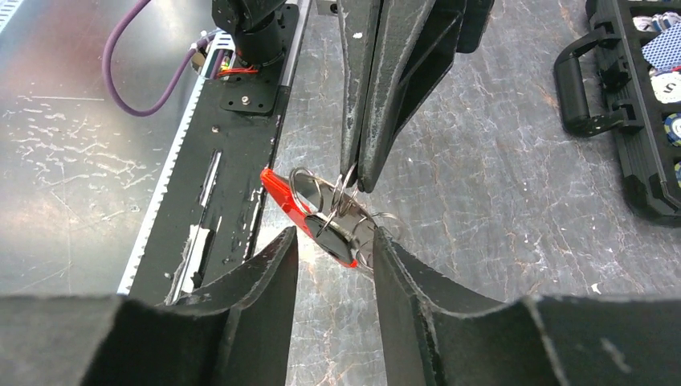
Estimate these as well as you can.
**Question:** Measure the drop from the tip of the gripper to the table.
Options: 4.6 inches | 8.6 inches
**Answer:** 8.6 inches

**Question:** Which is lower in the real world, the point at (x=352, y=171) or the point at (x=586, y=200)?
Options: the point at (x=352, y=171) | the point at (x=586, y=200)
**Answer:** the point at (x=586, y=200)

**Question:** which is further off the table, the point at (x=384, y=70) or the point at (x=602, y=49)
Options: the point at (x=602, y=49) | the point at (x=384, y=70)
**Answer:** the point at (x=384, y=70)

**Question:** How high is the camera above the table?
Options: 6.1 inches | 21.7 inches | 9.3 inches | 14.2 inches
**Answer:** 14.2 inches

